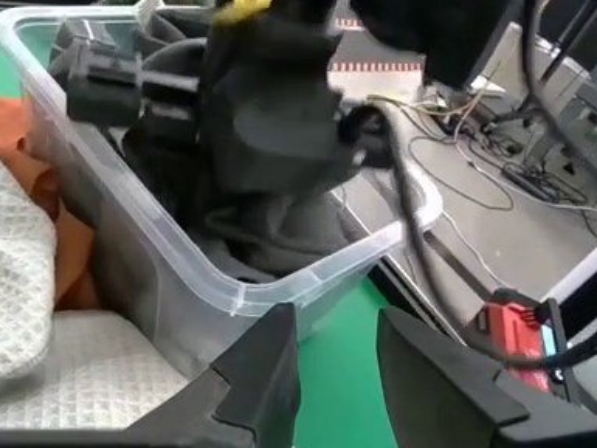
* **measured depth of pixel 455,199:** 2.297 m
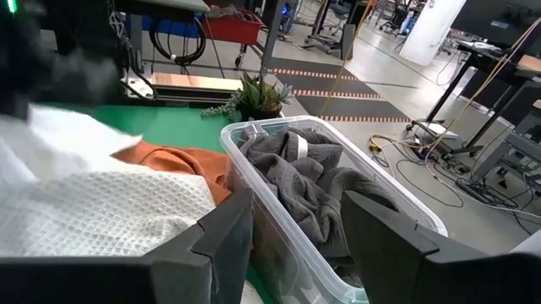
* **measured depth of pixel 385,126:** 2.980 m
